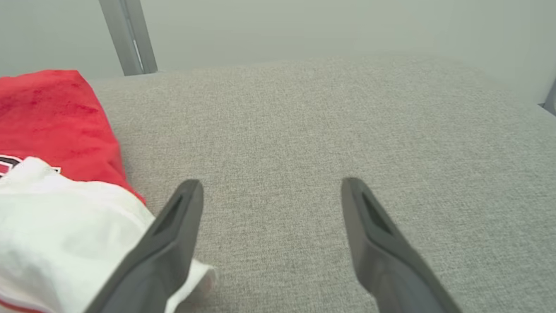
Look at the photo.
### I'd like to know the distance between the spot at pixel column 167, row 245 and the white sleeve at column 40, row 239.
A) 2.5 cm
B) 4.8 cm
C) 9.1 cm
C) 9.1 cm

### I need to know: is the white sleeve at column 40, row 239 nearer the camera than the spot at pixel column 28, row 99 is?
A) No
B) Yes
B) Yes

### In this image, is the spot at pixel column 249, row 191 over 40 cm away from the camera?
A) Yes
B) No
B) No

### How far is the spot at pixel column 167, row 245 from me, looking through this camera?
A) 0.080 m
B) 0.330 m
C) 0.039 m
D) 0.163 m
A) 0.080 m

